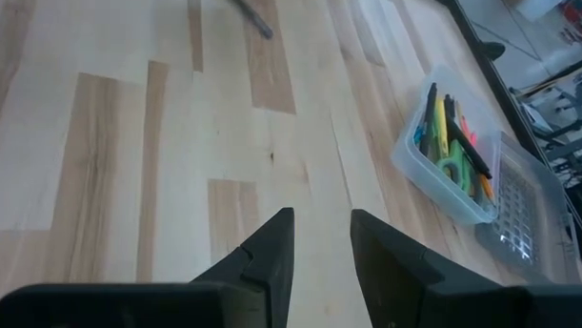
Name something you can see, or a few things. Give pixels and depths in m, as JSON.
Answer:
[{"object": "box", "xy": [436, 174], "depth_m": 0.315}]

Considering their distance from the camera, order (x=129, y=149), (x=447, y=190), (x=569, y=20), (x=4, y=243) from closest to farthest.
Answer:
(x=4, y=243)
(x=129, y=149)
(x=447, y=190)
(x=569, y=20)

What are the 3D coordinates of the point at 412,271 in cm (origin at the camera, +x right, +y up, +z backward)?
(2.5, -2.2, -6.3)

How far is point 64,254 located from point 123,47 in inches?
6.26

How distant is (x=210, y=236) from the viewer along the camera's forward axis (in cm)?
20.9

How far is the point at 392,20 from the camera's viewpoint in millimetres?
522

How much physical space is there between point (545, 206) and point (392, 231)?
49.7 centimetres

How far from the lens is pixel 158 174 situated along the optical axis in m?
0.210

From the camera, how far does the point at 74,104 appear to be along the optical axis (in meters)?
0.204

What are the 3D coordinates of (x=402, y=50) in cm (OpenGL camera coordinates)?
(17.7, 18.0, -48.7)

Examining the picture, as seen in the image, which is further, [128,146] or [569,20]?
[569,20]

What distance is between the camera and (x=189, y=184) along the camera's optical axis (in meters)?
0.218

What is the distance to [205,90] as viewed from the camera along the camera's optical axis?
0.858 feet

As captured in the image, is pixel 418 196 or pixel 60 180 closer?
pixel 60 180

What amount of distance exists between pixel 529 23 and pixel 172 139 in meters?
5.299

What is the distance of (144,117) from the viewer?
0.223 metres

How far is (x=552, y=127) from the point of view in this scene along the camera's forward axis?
317.2 centimetres

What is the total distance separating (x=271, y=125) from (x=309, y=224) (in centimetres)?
9.4
